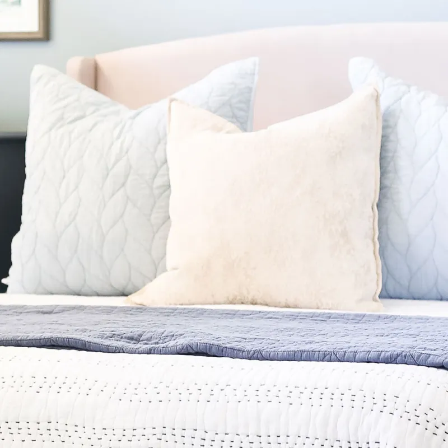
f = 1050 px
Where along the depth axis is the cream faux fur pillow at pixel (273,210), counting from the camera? 236 cm
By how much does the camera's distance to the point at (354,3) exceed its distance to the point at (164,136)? 51 cm
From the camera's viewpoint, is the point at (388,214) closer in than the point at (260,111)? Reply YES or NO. YES
